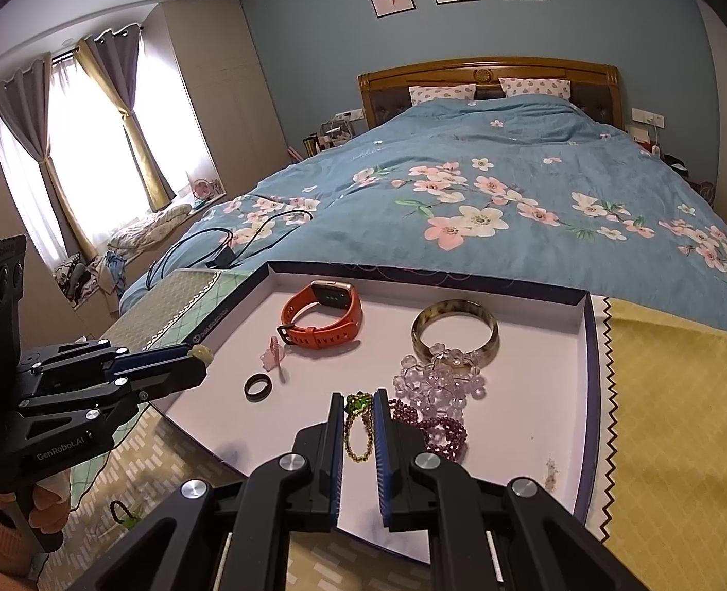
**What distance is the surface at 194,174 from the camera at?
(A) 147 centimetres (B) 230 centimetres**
B

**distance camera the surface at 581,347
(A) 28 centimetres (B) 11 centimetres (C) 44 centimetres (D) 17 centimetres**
D

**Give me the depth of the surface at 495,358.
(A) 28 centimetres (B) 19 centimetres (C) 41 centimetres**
B

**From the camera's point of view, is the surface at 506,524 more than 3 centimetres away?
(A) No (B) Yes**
B

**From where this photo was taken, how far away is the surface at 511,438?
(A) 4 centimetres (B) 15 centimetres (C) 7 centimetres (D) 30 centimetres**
B

